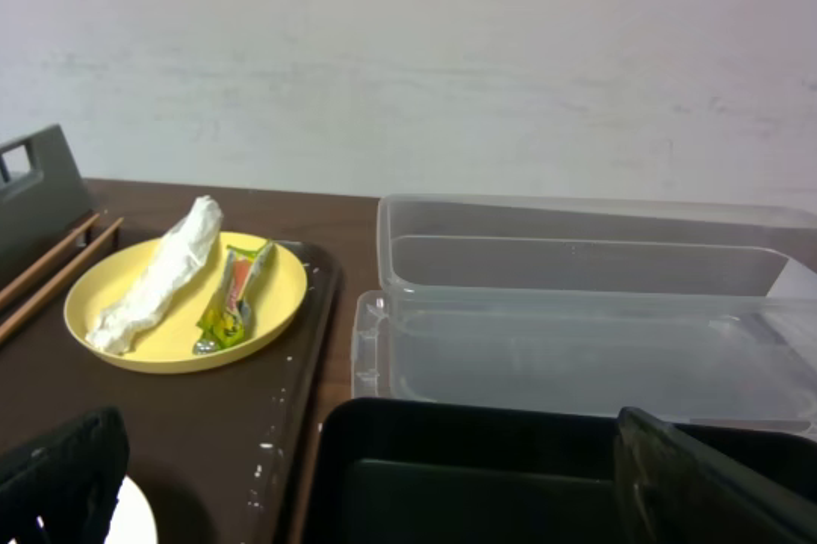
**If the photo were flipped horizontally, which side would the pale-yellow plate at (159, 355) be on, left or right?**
right

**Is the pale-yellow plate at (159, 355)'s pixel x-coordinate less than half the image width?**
yes

